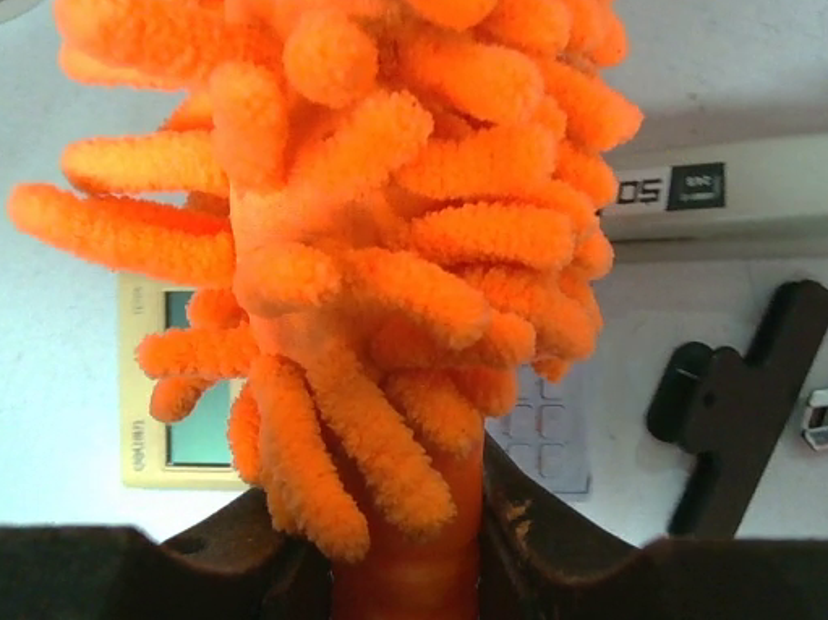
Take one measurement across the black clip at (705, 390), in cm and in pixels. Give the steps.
Actual size ≈ 4.3 cm
Endpoints: (664, 371), (783, 426)
Apparent size = √((783 − 664)² + (426 − 371)²) = 131 px
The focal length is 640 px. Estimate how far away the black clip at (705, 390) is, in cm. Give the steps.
Distance = focal length × actual size / apparent size = 640 × 4.3 / 131 = 21.0 cm
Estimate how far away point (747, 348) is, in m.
0.222
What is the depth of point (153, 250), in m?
0.079
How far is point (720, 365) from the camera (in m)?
0.204
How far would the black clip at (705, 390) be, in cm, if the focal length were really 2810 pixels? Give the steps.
Distance = focal length × actual size / apparent size = 2810 × 4.3 / 131 = 92.2 cm
